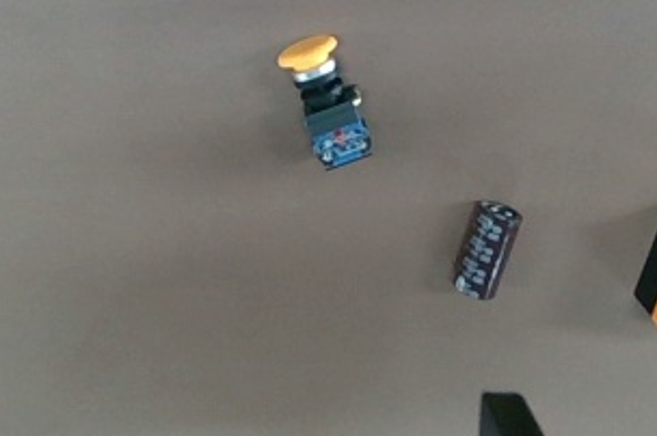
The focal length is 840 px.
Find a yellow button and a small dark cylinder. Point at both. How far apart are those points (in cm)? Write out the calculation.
Yellow button: pixel (307, 52), depth ≈ 51.4 cm
Small dark cylinder: pixel (491, 234), depth ≈ 55.2 cm
Difference in the image plane ≈ 16.9 cm
Depth difference = 55.2 − 51.4 = 3.8 cm
Total distance = √(difference in the image plane² + depth difference²) = √(16.9² + 3.8²) = 17.3 cm
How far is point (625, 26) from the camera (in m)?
0.539
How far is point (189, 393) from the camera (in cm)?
60.9
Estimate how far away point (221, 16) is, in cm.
53.3
